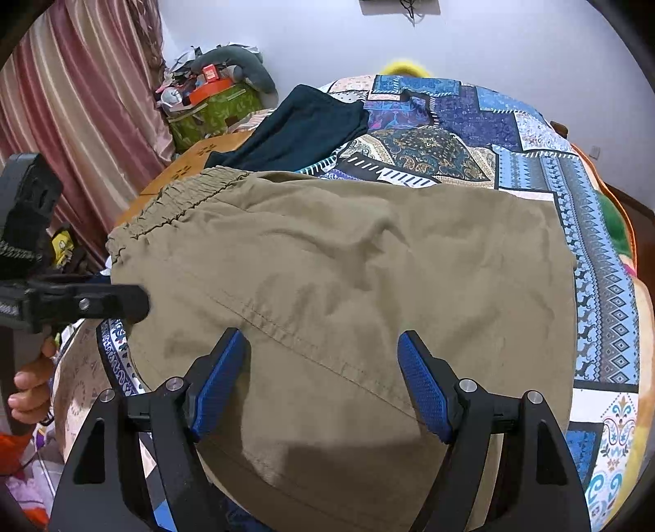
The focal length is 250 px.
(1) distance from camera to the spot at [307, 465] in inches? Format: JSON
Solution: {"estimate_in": 3.2}
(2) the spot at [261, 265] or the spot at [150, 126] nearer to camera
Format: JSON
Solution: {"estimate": "spot at [261, 265]"}
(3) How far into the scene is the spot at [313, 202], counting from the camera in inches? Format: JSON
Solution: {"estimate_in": 7.5}
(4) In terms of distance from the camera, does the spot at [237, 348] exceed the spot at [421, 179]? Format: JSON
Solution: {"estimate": false}
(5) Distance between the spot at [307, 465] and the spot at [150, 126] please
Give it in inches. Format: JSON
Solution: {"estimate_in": 79.5}
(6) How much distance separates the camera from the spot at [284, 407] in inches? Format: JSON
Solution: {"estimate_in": 3.8}
